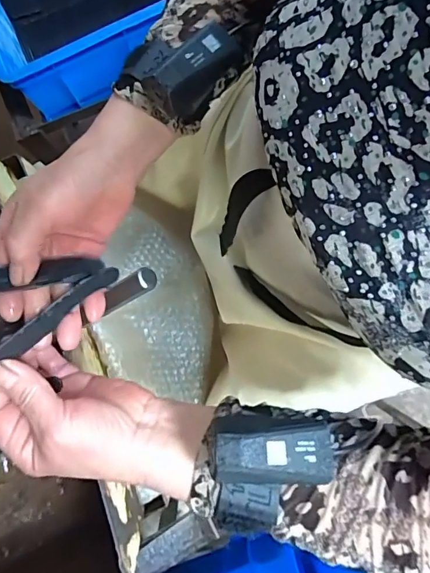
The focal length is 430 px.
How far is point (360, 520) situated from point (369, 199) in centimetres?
18.8

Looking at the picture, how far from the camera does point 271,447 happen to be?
10.36 inches

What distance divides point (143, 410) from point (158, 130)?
0.649 feet

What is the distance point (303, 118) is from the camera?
214 millimetres

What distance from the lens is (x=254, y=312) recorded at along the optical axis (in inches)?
19.74

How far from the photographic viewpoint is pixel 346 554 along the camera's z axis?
0.289m

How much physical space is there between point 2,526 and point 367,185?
24.30 inches

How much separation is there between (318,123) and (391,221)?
61 millimetres

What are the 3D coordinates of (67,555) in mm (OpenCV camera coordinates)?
(-182, 313, 587)

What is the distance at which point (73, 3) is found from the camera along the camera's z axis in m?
0.639

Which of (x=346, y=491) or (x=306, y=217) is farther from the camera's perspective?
(x=346, y=491)

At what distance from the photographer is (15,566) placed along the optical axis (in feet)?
1.865

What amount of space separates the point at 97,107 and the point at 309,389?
50.5 cm

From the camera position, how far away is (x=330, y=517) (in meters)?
0.288

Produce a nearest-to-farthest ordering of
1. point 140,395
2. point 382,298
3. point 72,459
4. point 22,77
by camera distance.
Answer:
point 382,298 → point 72,459 → point 140,395 → point 22,77

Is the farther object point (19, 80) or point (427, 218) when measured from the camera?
point (19, 80)

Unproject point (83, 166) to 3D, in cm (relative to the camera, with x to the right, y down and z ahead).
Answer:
(-9.0, -8.3, 27.5)

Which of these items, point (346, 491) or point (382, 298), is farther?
point (346, 491)

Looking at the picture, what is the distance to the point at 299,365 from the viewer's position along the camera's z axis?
519 mm

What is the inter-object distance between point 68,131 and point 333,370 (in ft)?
1.693

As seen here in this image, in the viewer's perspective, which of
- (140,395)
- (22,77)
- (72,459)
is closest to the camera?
(72,459)

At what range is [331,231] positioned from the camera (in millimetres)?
224

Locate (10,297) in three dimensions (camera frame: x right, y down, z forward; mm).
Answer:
(-147, 4, 304)
